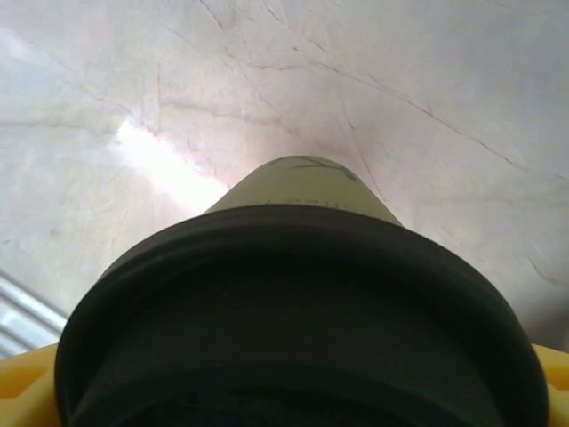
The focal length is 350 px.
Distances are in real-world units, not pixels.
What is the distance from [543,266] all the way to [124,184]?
25.0cm

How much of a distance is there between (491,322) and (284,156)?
14.7 cm

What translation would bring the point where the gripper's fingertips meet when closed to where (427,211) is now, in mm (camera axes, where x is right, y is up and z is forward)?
(81, 37, 103)

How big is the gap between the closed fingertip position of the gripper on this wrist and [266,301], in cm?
4.8

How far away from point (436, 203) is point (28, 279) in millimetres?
268

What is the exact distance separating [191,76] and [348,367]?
0.573 feet

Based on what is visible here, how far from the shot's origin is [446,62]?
16.9 centimetres

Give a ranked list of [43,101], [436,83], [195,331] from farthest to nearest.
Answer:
[43,101] > [436,83] > [195,331]

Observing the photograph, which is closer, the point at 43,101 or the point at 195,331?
the point at 195,331

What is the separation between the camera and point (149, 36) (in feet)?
0.582

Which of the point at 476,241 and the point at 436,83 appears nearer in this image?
the point at 436,83

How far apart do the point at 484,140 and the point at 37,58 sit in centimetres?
24.1

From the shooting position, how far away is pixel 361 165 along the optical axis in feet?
0.626

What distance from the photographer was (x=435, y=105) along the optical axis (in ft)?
0.579

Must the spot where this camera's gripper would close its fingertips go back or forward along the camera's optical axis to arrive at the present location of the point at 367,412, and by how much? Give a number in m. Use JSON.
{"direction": "back", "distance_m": 0.040}

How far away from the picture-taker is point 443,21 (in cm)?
16.3

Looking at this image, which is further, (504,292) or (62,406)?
(504,292)

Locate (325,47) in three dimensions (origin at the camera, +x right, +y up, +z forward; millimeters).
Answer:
(22, 83, 172)

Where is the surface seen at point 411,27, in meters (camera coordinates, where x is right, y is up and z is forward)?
(0.062, 0.090, 0.165)

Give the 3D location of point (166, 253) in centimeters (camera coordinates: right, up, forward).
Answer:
(-1.8, -0.6, 5.6)

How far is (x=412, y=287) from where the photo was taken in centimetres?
5.7

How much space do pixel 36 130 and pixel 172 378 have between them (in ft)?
0.690

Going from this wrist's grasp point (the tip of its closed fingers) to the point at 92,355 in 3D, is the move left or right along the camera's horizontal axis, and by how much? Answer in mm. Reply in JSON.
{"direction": "left", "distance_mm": 41}

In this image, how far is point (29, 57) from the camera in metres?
0.186

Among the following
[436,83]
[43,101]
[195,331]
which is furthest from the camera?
[43,101]

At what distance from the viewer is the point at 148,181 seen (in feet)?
0.673

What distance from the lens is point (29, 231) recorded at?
0.224 metres
